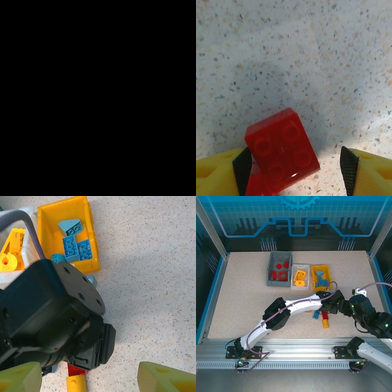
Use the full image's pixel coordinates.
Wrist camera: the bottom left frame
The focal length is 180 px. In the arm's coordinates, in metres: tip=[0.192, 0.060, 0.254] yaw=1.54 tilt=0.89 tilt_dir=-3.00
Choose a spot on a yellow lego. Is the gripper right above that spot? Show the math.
Yellow lego: pixel (77, 389)
Where the gripper would land: (117, 378)
Error right in the image ≈ -0.065 m
Error up in the image ≈ -0.018 m
Image right, in the arm's axes = (cos(yaw), sin(yaw)) = (cos(1.54), sin(1.54)) = (0.031, 1.000)
Image up, in the arm's axes = (-sin(yaw), cos(yaw)) = (-1.000, 0.031)
Move = error right × image right + error up × image up = -0.065 × (0.031, 1.000) + (-0.018) × (-1.000, 0.031) = (0.016, -0.066) m
Goal = tip + move = (0.192, 0.060) + (0.016, -0.066) = (0.208, -0.006) m
Length of the move = √(0.016² + (-0.066)²) = 0.068 m
Lined up (within 0.02 m)? 0.068 ≥ 0.02, so no
